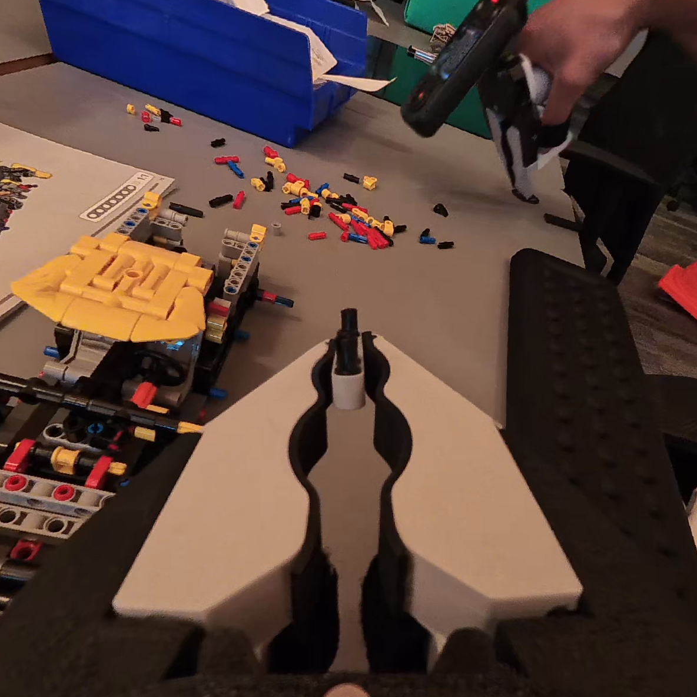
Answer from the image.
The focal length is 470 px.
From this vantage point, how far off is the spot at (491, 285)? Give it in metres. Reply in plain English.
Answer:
The spot at (491, 285) lies at roughly 0.406 metres from the camera.
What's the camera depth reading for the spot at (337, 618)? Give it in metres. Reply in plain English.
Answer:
The camera sees the spot at (337, 618) at a depth of 0.180 metres.
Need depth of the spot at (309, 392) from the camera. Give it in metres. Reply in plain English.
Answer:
The depth at the spot at (309, 392) is 0.106 metres.
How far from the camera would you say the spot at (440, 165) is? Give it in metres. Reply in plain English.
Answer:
The distance between the camera and the spot at (440, 165) comes out to 0.588 metres.
